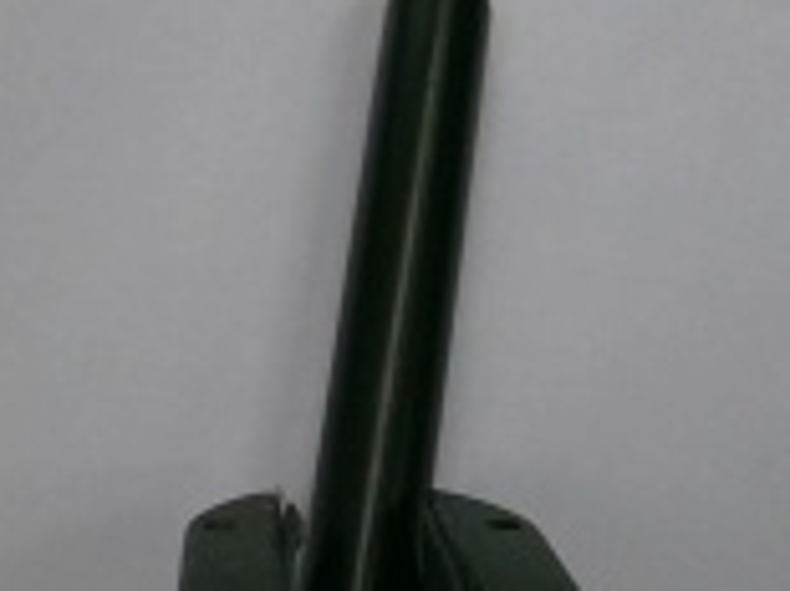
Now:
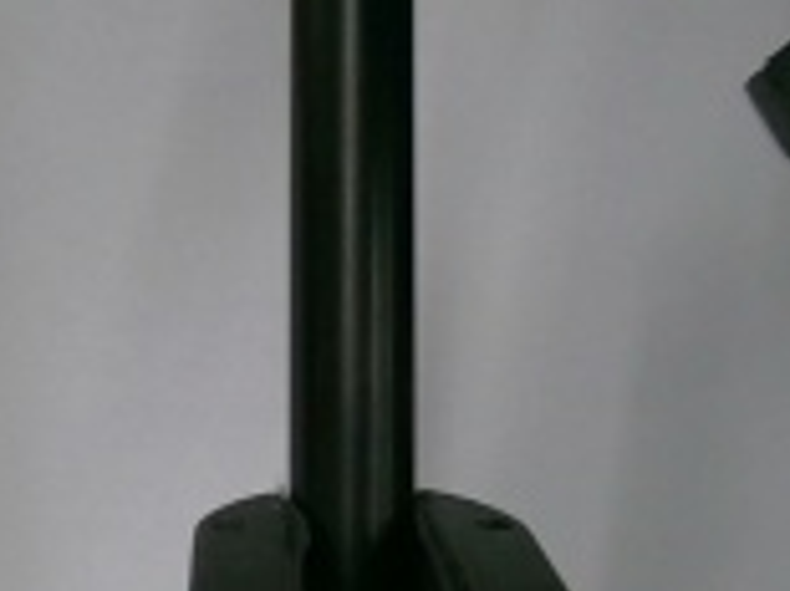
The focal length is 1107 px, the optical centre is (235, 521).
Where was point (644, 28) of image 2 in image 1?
out of view
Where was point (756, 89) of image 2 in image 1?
moved
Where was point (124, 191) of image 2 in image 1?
out of view
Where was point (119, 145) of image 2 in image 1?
out of view
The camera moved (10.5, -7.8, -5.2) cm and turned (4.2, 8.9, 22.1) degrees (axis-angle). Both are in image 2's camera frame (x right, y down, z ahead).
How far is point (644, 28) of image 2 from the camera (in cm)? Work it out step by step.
Match in image 1: out of view, so can't triangulate
Estimated depth ≈ 23.4 cm
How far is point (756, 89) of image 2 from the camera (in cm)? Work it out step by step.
Match in image 1: it moved, so can't triangulate
Estimated depth ≈ 11.1 cm
